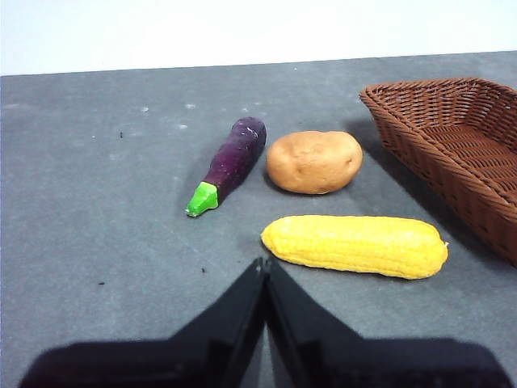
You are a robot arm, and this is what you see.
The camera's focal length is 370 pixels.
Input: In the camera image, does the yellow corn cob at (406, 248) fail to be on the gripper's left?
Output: yes
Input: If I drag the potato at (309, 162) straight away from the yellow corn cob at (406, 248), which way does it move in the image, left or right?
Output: left
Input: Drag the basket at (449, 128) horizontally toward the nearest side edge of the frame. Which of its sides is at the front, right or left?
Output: right
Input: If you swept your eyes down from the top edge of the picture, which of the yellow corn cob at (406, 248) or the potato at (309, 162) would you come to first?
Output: the potato
